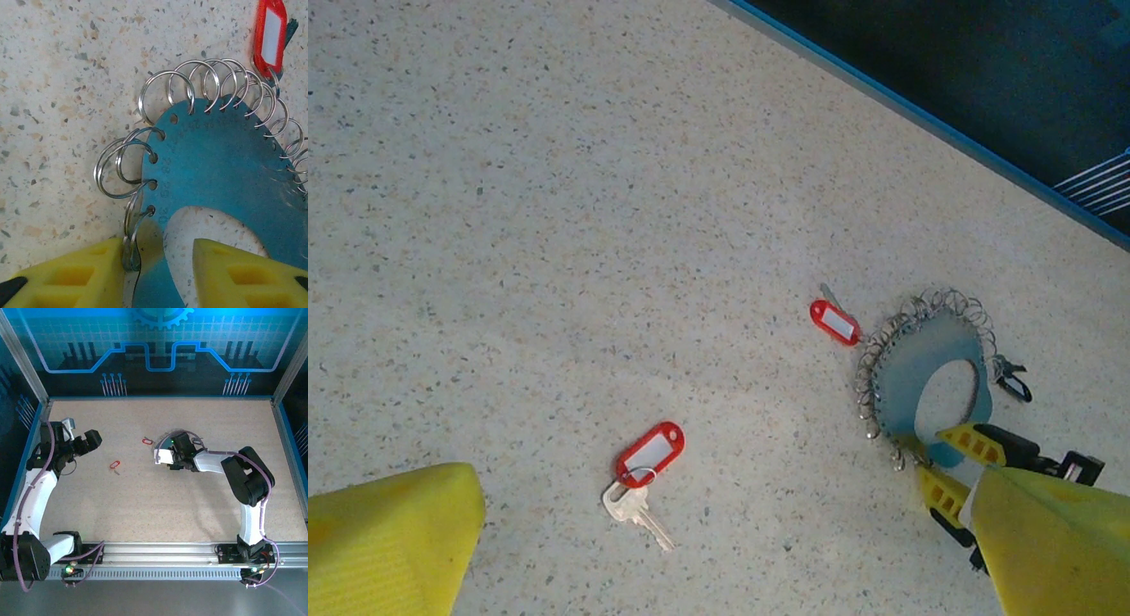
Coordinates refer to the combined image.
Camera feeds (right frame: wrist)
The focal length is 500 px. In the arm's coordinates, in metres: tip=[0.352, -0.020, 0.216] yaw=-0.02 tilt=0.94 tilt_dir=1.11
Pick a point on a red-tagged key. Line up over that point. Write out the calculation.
Red-tagged key: pixel (645, 464)
Spot straight below the gripper: (528, 486)
Gap right in the picture ~ 0.062 m
Gap up in the picture ~ 0.012 m
Picture right, in the arm's axes = (cos(yaw), sin(yaw)) = (cos(-0.02), sin(-0.02)) = (1.000, -0.020)
Picture up, in the arm's axes = (-sin(yaw), cos(yaw)) = (0.020, 1.000)
Move = gap right * picture right + gap up * picture up = 0.062 * (1.000, -0.020) + 0.012 * (0.020, 1.000) = (0.062, 0.011) m
Target = tip + move = (0.352, -0.020) + (0.062, 0.011) = (0.414, -0.009) m
Length of the move = sqrt(0.062**2 + 0.011**2) = 0.063 m
Already lined up (within 0.02 m)? 0.063 >= 0.02, so no
